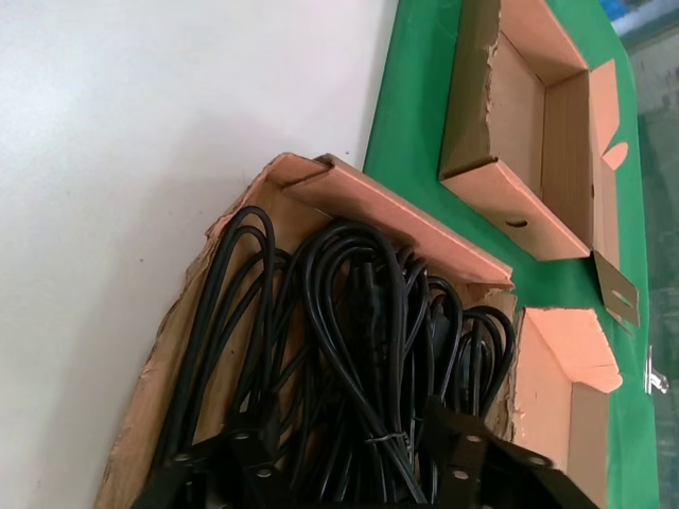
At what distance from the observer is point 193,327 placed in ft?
0.573

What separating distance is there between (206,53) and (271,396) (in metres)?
0.192

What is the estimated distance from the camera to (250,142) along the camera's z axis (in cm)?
24.3

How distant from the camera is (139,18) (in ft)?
0.699

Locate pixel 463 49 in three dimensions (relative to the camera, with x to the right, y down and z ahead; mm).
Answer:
(113, -193, 385)

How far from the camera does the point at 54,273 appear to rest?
0.168 metres

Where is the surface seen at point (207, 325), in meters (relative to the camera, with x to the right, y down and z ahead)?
(-0.059, 0.030, 0.182)

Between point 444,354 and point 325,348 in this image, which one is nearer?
point 325,348

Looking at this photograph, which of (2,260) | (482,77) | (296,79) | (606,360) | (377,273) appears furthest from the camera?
(606,360)

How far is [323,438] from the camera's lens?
230 millimetres

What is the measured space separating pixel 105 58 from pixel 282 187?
0.105 meters

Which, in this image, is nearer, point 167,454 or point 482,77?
point 167,454

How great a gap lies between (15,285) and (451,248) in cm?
22.7

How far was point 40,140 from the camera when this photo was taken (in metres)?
0.174

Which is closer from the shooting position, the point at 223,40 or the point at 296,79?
the point at 223,40

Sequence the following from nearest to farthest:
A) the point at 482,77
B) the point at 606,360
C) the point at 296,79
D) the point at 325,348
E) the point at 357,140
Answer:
the point at 325,348 < the point at 296,79 < the point at 357,140 < the point at 482,77 < the point at 606,360

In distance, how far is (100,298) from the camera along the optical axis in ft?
0.580

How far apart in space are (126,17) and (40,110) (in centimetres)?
7.0

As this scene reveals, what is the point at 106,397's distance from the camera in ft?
0.564

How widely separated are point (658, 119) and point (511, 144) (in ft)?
15.183

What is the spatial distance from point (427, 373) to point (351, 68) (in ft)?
0.751

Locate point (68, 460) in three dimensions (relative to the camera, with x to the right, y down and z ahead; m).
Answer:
(-0.106, 0.080, 0.160)

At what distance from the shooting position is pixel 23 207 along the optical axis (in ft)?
0.543
